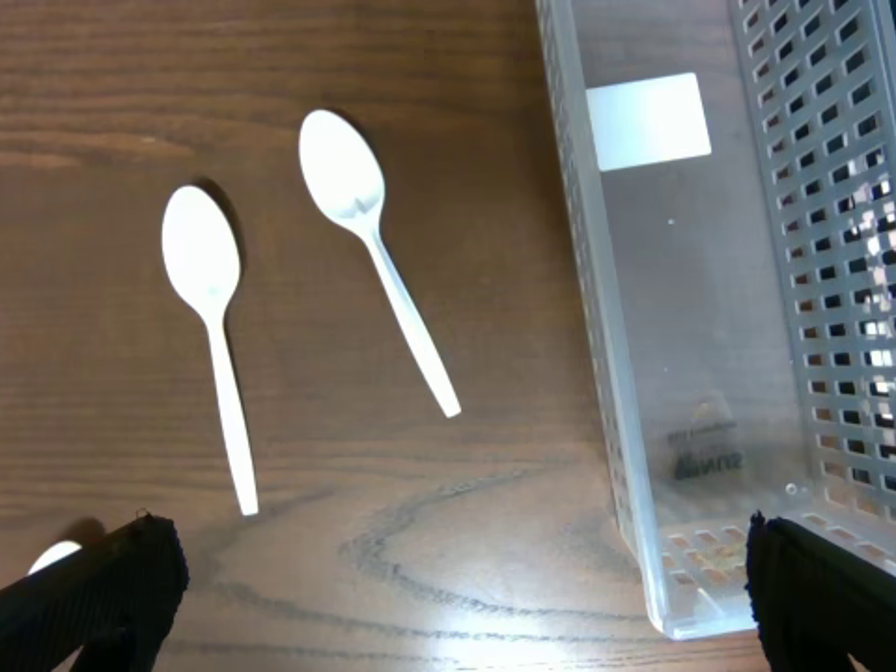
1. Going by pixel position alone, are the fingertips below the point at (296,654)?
no
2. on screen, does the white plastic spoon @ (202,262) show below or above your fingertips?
above
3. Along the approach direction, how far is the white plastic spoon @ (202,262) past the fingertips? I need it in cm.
~22.4 cm
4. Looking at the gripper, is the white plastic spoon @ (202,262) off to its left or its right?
left
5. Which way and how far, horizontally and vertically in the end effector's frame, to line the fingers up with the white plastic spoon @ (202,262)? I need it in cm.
left: 13.1 cm / down: 3.0 cm
